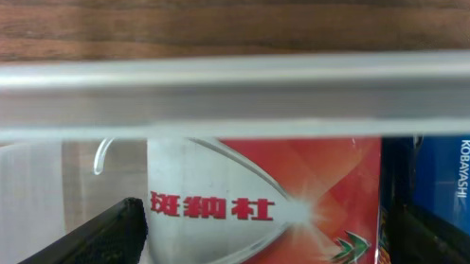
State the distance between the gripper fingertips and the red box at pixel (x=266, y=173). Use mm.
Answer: Distance is 25 mm.
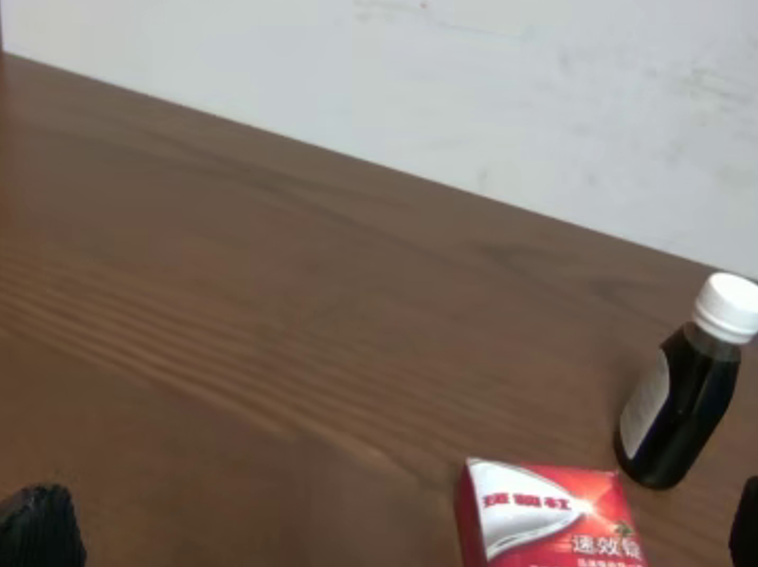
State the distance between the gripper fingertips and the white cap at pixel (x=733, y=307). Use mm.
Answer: Distance is 264 mm.
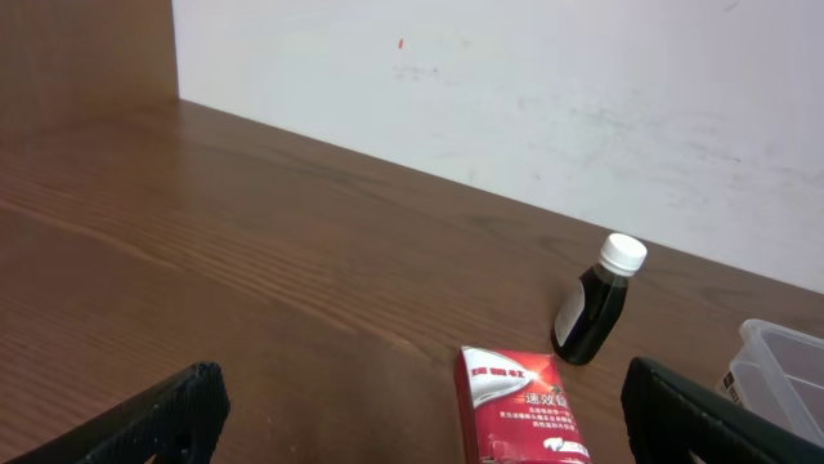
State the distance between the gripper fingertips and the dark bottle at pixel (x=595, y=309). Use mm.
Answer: Distance is 274 mm.
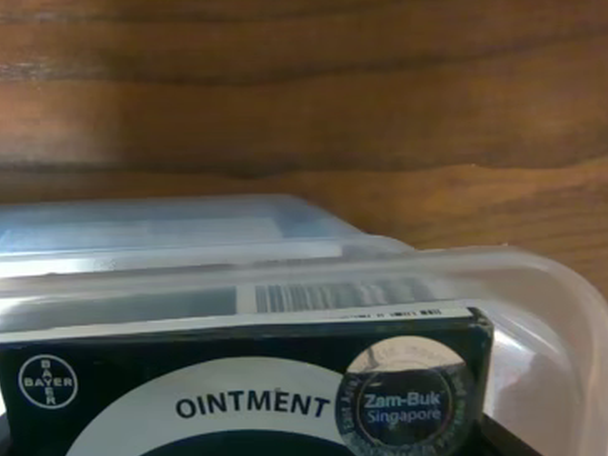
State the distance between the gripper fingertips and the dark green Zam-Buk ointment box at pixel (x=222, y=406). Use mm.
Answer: Distance is 31 mm.
